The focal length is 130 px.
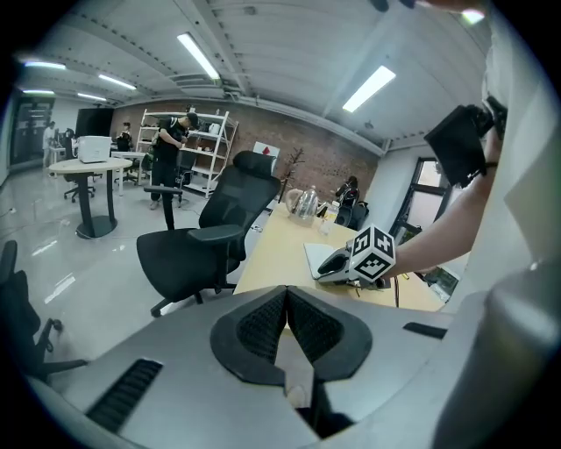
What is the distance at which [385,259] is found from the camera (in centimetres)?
19.7

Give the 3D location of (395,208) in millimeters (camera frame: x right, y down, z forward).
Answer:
(2446, -317, 2366)

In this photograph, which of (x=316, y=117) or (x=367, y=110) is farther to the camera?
(x=316, y=117)

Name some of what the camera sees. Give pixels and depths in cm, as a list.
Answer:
- notebook (315, 257): 45.2 cm

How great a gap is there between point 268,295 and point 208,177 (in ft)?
12.76

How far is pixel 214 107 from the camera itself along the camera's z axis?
102.40 inches

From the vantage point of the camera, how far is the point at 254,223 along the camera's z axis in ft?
7.57

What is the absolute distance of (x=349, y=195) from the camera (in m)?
2.46

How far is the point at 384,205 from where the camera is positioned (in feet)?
8.59

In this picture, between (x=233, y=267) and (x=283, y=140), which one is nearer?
(x=233, y=267)

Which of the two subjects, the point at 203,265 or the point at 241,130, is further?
the point at 241,130

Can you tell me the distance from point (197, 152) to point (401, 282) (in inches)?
146.91

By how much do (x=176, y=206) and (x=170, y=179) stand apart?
0.51 meters

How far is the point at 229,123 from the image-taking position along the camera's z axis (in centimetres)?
255.9

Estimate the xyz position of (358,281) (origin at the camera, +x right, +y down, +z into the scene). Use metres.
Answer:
(0.230, 0.182, 0.356)

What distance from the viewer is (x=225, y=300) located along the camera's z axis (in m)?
0.08

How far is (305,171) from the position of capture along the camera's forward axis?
3186mm

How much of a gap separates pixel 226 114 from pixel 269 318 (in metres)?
3.37
